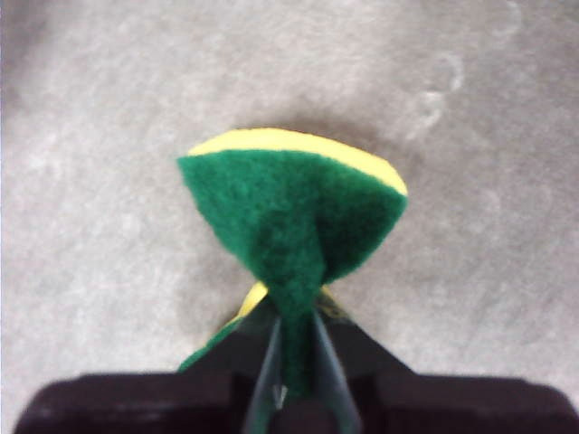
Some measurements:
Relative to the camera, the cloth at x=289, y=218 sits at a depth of 11 centimeters.
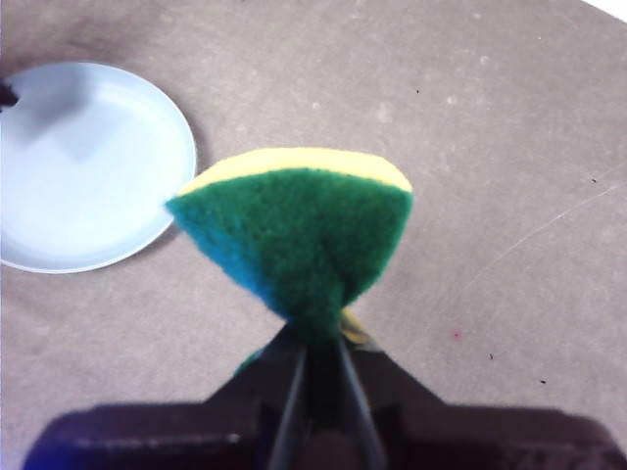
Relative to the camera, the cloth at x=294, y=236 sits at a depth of 10 centimeters.
